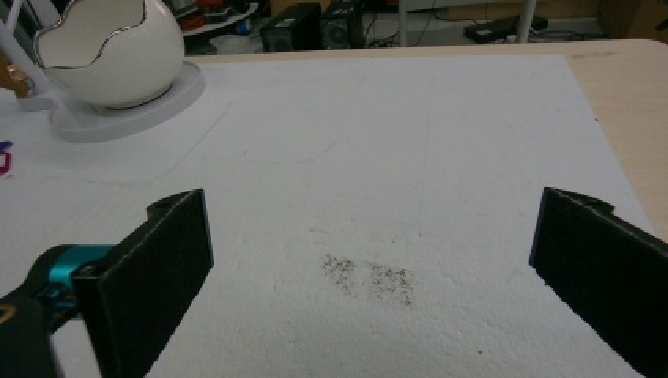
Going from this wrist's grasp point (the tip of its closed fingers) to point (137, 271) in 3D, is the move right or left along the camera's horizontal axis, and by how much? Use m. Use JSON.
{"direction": "left", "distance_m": 0.045}

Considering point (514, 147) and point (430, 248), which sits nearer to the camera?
point (430, 248)

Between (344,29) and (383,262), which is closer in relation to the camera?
(383,262)

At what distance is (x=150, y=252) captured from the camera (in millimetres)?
67

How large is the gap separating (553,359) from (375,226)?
0.352ft

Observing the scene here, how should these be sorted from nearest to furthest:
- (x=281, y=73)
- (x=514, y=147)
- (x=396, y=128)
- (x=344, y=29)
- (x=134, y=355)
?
(x=134, y=355), (x=514, y=147), (x=396, y=128), (x=281, y=73), (x=344, y=29)

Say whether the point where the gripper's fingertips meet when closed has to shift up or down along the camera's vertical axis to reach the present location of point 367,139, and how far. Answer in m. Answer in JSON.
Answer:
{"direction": "up", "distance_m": 0.046}

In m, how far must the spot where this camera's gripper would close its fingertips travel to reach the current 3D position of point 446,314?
0.09

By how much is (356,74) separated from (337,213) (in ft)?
0.67

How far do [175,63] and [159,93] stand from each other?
0.120 ft

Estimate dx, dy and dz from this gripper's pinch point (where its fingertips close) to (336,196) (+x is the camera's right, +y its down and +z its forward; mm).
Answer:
(-7, -1, 123)

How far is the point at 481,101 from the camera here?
300 millimetres

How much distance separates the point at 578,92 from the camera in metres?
0.29

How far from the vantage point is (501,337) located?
0.15 m

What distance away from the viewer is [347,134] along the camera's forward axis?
28.9 centimetres

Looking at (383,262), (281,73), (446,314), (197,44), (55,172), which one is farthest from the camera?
(197,44)

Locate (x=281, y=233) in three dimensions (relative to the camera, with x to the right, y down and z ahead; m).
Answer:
(-0.033, 0.029, 0.216)

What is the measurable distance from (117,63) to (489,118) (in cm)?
32.9

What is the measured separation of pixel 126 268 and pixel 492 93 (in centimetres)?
32.1

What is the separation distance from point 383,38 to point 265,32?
2.761ft

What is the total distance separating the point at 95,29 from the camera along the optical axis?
374mm

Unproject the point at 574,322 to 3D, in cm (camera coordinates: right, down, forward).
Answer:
(11.0, 6.1, 15.5)

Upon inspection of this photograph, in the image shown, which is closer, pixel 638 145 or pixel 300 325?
pixel 300 325

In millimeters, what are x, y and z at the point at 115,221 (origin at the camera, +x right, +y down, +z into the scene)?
(-158, 24, 247)

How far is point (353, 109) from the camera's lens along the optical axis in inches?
12.52

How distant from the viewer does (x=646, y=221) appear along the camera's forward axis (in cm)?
19.1

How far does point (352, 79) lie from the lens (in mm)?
364
